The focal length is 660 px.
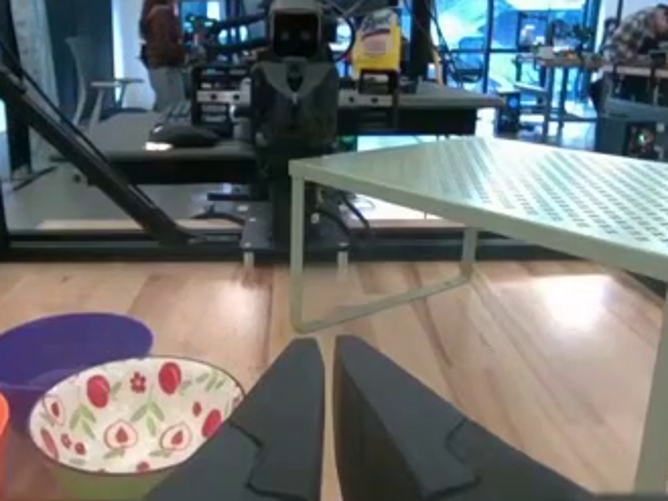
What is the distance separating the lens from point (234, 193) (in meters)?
1.016

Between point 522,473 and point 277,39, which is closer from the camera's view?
point 522,473

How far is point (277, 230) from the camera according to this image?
0.753m

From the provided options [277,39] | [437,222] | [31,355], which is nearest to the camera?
[31,355]

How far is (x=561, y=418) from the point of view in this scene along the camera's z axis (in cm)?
46.0

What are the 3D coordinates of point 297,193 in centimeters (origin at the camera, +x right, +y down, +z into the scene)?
(-3.1, -4.6, 53.7)

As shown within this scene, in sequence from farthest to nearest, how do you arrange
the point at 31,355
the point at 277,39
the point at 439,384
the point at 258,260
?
the point at 258,260, the point at 277,39, the point at 439,384, the point at 31,355

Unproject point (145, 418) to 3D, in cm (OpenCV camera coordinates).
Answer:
(-11.4, 10.1, 38.6)

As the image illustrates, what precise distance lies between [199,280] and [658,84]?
390.1 centimetres

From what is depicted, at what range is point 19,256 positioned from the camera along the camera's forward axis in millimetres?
731

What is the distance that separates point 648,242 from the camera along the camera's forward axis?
0.339 m

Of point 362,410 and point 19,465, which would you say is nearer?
point 362,410

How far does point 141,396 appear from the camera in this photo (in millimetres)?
388

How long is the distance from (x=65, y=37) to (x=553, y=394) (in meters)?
3.835

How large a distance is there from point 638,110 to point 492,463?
438.0cm

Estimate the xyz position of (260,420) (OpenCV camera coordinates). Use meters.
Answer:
(-0.008, 0.019, 0.074)

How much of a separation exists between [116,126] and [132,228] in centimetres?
57.1

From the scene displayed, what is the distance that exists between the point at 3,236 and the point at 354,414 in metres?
0.742

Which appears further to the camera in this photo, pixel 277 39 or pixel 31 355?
pixel 277 39

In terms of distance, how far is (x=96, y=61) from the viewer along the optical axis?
12.749 feet

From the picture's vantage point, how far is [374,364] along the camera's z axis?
0.306 ft

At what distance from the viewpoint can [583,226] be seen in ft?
1.196

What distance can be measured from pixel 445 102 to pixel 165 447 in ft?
2.958
